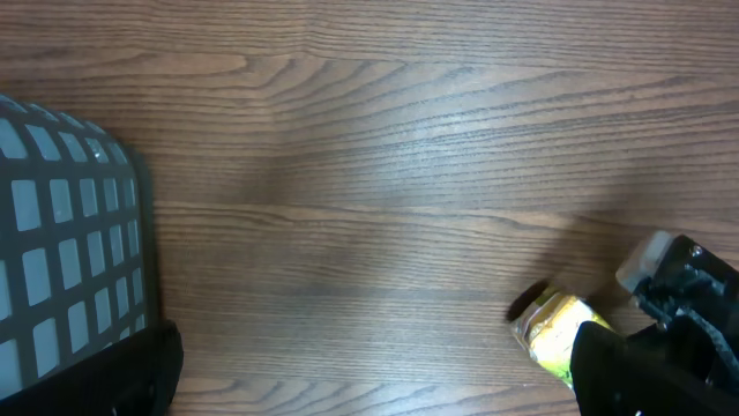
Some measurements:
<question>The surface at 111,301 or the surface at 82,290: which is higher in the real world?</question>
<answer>surface at 82,290</answer>
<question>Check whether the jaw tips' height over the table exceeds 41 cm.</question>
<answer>Nope.</answer>
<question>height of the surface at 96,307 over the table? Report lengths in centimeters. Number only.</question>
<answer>10.3</answer>
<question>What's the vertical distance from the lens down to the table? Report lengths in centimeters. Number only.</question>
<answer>31.9</answer>
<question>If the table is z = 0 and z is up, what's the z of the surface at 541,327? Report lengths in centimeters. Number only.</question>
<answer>3.7</answer>
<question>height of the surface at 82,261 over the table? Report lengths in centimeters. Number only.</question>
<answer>11.1</answer>
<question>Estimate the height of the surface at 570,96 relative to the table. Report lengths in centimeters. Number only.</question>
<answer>0.0</answer>
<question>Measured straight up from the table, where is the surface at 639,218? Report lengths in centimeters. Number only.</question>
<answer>0.0</answer>
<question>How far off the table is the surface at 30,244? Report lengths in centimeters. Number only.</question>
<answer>14.4</answer>
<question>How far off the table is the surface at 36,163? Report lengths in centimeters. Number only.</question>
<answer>13.2</answer>
